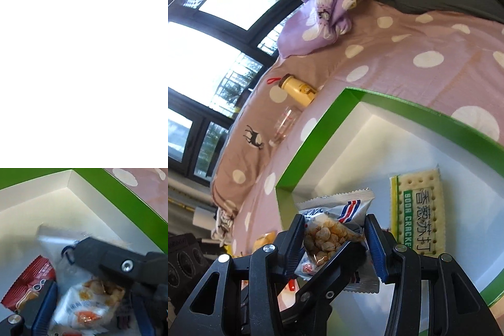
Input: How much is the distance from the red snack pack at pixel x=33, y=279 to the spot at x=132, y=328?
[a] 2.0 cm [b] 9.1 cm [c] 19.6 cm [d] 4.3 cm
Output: [b]
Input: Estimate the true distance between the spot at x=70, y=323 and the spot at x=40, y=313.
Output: 2.0 cm
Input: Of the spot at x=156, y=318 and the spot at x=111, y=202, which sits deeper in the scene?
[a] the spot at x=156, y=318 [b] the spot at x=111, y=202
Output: [b]
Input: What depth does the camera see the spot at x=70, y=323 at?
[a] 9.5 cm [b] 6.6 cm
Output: [a]
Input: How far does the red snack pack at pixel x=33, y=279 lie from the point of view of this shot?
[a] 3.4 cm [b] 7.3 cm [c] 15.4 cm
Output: [c]
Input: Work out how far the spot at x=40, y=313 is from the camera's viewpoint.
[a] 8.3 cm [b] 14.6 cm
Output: [a]
